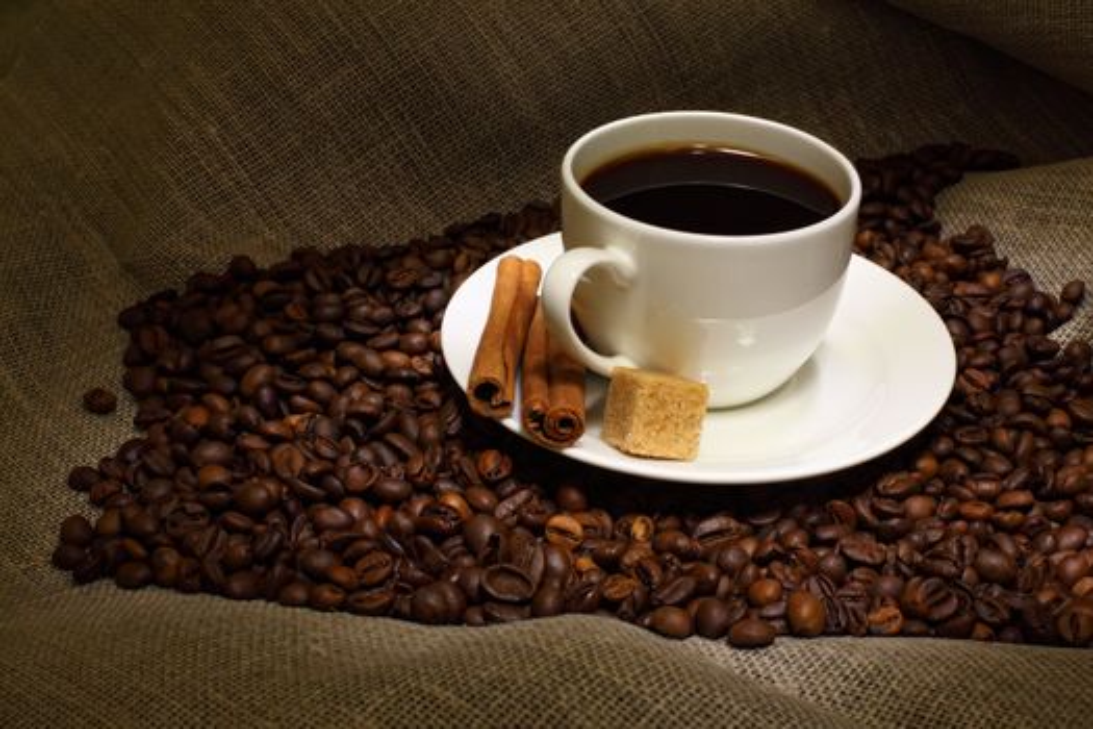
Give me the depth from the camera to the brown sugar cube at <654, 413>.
around 57.0cm

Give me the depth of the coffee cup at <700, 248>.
around 56.0cm

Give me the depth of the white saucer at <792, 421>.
around 60.3cm

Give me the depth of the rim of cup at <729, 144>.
around 62.0cm

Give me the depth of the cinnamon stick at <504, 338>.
around 60.9cm

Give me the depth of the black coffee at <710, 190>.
around 60.9cm

